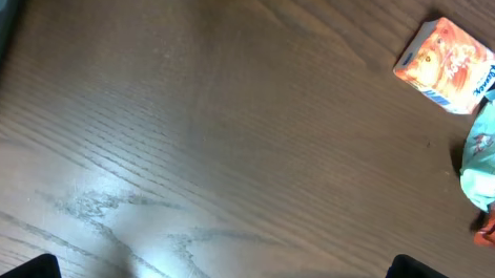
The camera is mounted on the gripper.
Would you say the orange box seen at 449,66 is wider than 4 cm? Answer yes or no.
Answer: yes
